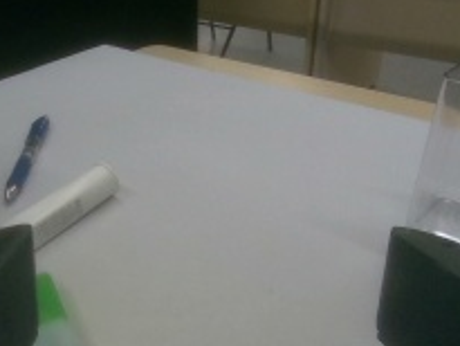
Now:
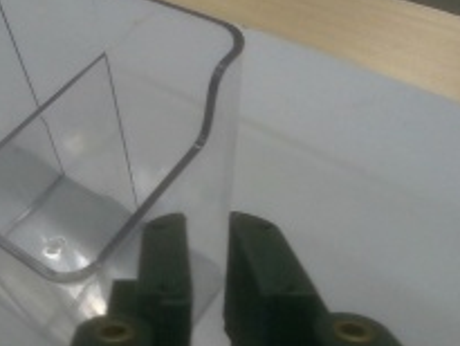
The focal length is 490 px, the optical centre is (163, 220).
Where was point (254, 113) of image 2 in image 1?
[390, 141]
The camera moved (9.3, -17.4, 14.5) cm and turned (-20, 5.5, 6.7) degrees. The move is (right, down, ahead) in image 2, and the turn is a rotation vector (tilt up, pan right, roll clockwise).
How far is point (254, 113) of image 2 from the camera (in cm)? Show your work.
In image 1: (390, 141)
Lens distortion: small
With the camera's turn undone = (390, 141) rotated by (20, -5.5, -6.7) degrees = (339, -73)
Disparity in y = -73 − 113 = -186 px
Pixels from centre = -73 − 220 = -293 px
Depth = (focal length × move down − pixels from centre × move ahead) ÷ disparity = (490 × (-17.4) − (-293) × 14.5) ÷ (-186) = (-8526 − (-4248.5)) ÷ (-186) = -4277.5 ÷ (-186) = 23.0 cm
